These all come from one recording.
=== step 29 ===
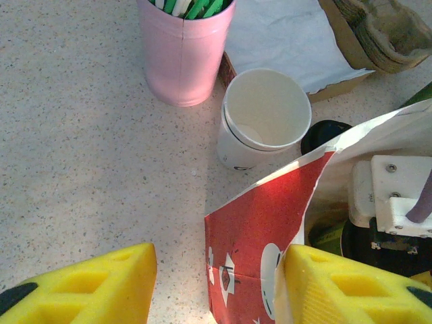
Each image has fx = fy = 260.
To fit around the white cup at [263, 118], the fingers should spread 8.6cm.
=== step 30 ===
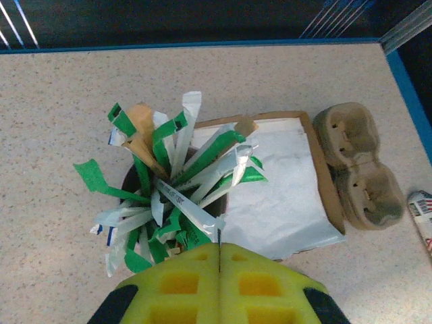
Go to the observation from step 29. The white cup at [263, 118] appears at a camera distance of 32.6cm.
